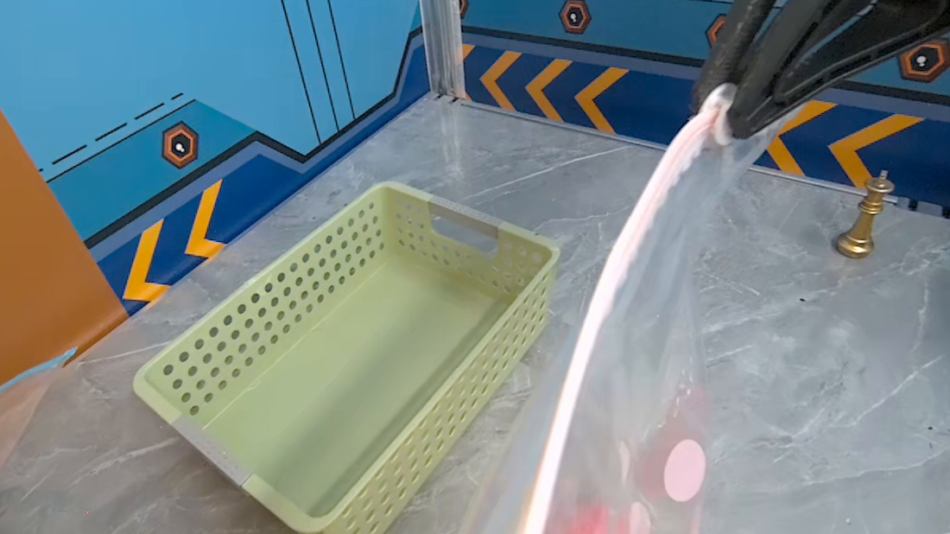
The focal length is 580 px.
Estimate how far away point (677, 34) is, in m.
0.73
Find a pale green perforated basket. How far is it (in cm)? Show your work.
Pixel: (329, 382)
Edge pixels: (274, 263), (468, 424)
Size in pixels = sqrt((468 - 274)**2 + (424 - 263)**2) = 252 px
Real size ~ 21.8 cm
Distance from the camera = focal length * real size / size in pixels = 580 * 21.8 / 252 = 50.2 cm
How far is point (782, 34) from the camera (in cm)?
16.5
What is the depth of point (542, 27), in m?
0.83
